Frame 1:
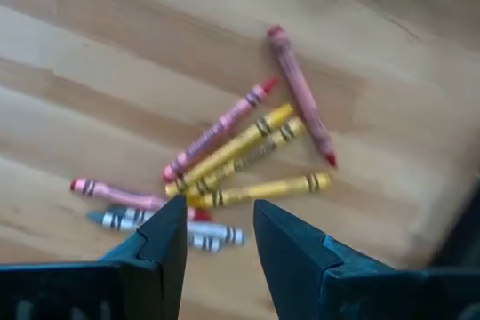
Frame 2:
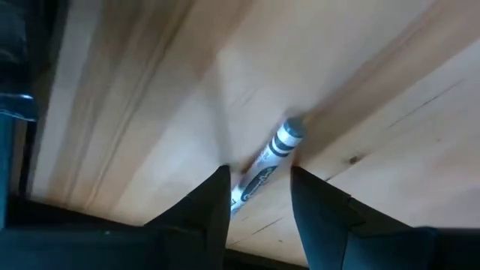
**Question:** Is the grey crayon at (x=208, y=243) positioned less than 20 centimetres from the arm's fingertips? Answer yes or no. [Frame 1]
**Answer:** yes

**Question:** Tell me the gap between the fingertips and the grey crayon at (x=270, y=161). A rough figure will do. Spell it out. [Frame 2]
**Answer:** two centimetres

